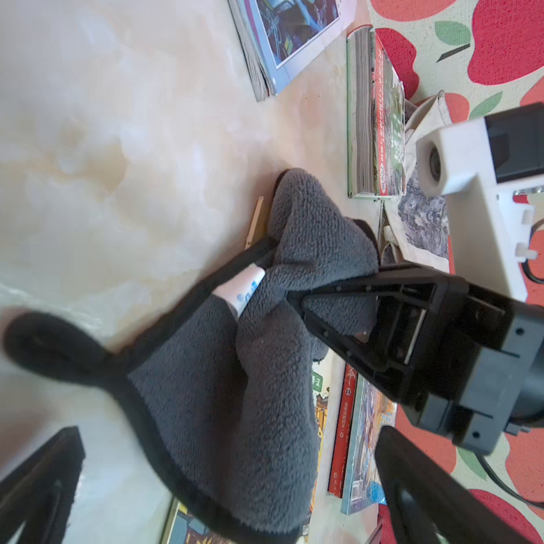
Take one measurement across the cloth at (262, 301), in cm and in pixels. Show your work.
Real size ≈ 14.6 cm
Edge pixels: (141, 444), (339, 211)
Size in pixels = √((339 − 141)² + (444 − 211)²) = 306 px
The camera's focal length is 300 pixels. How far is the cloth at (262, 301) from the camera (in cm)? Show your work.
Distance = focal length × real size ÷ size in pixels = 300 × 14.6 ÷ 306 = 14.3 cm
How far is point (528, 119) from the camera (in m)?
0.11
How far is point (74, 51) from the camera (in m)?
0.10
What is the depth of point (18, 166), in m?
0.09
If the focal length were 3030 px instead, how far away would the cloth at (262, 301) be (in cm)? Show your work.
Distance = focal length × real size ÷ size in pixels = 3030 × 14.6 ÷ 306 = 144.6 cm
